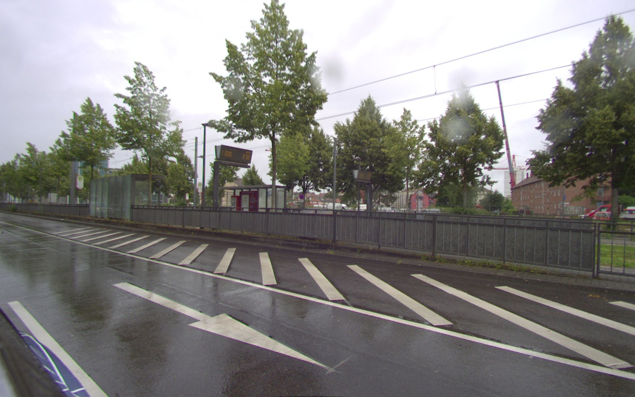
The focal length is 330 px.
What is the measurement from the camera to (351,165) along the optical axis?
114 feet

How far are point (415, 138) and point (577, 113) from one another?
13758 mm

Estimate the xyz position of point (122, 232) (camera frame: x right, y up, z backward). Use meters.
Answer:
(-10.27, -1.85, -17.83)

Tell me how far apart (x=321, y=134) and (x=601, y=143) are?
27.9 metres

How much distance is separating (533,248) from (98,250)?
12032 mm

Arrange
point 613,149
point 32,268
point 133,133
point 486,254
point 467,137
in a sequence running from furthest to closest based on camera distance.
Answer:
point 467,137 → point 613,149 → point 133,133 → point 32,268 → point 486,254

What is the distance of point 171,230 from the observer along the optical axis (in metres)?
15.2

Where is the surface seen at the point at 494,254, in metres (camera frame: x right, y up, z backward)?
(3.71, -1.14, -6.75)

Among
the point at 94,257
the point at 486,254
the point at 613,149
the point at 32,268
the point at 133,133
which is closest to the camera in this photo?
the point at 486,254

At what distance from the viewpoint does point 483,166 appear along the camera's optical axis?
2970 cm

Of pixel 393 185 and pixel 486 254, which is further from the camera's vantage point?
pixel 393 185

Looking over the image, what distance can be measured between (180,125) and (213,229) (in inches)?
316

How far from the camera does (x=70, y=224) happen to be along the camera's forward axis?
936 inches

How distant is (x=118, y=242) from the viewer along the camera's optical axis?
13.0 m

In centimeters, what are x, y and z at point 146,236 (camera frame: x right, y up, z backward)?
(-775, -175, -1537)

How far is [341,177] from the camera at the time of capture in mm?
35636

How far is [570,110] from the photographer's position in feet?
77.0

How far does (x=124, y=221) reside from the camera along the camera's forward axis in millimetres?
19217

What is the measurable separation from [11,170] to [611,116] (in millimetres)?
61832

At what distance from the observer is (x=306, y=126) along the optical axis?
1125 cm

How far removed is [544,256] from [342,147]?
30754 millimetres

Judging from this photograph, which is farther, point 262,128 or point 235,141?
point 235,141

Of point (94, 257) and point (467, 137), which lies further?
point (467, 137)
